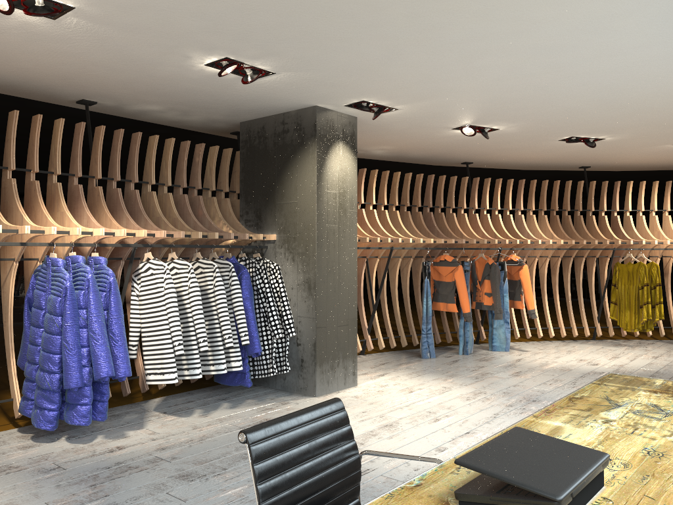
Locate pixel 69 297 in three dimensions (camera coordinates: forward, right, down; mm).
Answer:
(4124, -1886, 389)

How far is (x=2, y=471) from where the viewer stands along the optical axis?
3630mm

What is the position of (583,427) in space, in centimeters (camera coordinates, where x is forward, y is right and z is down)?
(204, 87, 65)

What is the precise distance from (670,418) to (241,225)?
471cm

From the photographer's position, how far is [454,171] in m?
11.0

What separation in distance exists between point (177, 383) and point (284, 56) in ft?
10.8

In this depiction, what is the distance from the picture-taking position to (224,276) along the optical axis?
5277 mm

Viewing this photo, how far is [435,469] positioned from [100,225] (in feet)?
13.2

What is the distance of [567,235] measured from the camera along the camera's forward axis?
30.2 feet

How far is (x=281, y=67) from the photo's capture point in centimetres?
444

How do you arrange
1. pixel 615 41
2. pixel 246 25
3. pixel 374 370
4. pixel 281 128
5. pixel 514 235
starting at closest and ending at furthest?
pixel 246 25 < pixel 615 41 < pixel 281 128 < pixel 374 370 < pixel 514 235

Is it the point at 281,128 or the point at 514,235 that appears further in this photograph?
the point at 514,235

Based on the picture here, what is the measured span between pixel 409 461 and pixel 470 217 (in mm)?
5677

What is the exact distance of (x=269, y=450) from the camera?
167cm

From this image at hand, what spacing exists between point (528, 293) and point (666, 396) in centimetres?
563

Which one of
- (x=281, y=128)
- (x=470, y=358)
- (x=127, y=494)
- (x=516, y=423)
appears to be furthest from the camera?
(x=470, y=358)

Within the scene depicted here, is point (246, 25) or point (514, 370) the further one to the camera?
point (514, 370)

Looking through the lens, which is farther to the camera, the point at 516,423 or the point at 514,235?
the point at 514,235

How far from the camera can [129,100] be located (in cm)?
541

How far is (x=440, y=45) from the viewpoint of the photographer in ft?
13.0

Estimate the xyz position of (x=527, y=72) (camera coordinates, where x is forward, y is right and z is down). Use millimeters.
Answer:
(4550, 1491, -1330)

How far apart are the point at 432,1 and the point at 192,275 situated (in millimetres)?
2872

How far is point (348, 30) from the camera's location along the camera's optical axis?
3703mm
